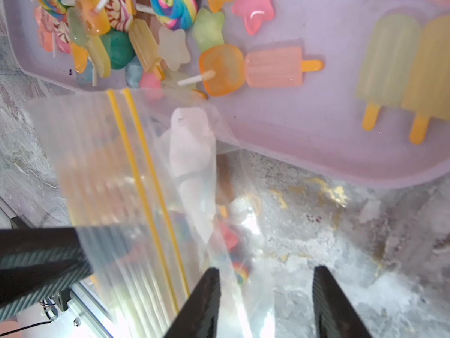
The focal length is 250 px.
Looking down the gripper's axis, how far ahead of the tips is the lilac tray at x=299, y=125? In m, please.
0.038 m
Up or down, going by the wrist camera, to point the end effector at the lilac tray at x=299, y=125?
up
How far should the hand move laterally to line up with the lilac tray at x=299, y=125? In m, please.
0.015 m to the right
